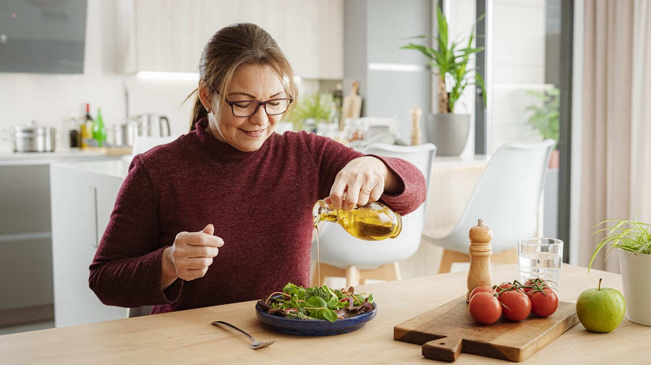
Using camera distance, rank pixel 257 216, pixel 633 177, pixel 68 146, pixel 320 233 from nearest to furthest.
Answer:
pixel 257 216 → pixel 320 233 → pixel 633 177 → pixel 68 146

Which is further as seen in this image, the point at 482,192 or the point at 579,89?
the point at 579,89

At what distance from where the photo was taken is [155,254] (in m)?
1.29

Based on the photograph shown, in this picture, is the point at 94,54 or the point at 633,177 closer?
the point at 633,177

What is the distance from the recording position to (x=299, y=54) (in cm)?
503

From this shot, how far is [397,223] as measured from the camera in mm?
1194

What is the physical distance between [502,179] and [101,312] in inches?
65.0

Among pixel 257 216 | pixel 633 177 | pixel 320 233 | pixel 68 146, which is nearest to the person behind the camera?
pixel 257 216

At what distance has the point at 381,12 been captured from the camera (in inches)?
201

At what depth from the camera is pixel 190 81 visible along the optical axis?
4.93m

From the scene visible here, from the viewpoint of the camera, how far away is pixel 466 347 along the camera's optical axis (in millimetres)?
972

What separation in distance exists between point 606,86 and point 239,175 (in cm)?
275

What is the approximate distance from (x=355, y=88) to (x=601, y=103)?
2.02m

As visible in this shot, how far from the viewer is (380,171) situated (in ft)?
4.60

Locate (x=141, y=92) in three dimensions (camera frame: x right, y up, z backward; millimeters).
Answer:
(-1354, 659, -4750)

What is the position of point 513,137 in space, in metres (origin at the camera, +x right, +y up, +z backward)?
(1.34, 0.32, -4.61)

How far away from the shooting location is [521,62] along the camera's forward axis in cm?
448

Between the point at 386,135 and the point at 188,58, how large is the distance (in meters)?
2.04

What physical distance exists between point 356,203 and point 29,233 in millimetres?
3263

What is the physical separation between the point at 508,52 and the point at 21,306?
11.9 feet

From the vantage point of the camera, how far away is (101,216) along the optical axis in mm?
2242

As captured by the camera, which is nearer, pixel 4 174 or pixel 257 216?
pixel 257 216

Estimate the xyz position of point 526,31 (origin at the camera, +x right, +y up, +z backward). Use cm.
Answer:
(136, 103, -439)
